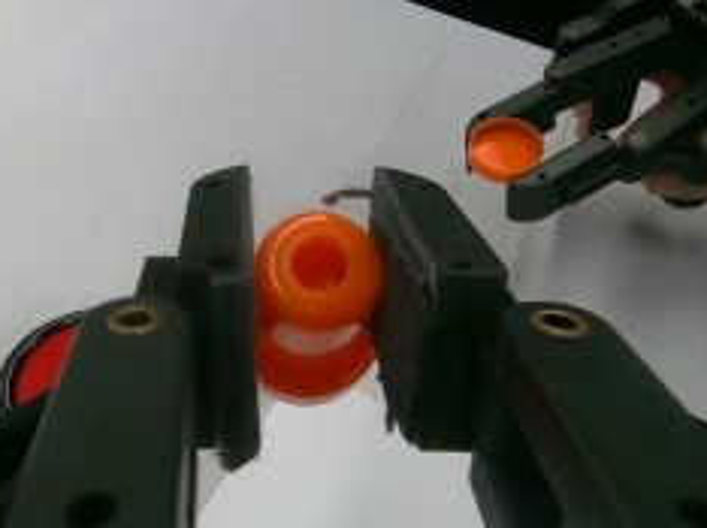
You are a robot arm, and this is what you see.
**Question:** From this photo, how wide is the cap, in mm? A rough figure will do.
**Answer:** It measures about 27 mm.

